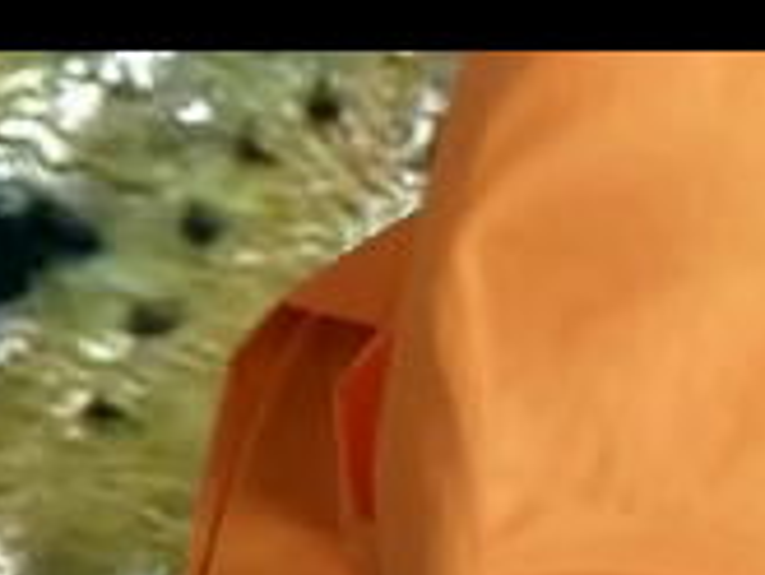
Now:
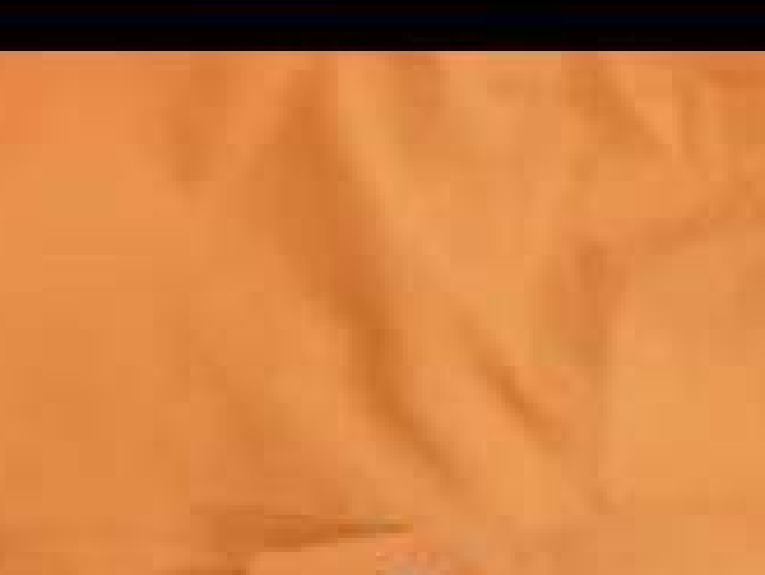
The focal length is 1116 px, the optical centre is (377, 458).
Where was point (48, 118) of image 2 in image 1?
out of view
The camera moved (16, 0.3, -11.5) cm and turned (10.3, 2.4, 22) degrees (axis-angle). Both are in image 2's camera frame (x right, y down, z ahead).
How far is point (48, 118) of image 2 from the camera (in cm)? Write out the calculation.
Same point in image 1: out of view, so can't triangulate
Depth by eye ≈ 31.2 cm
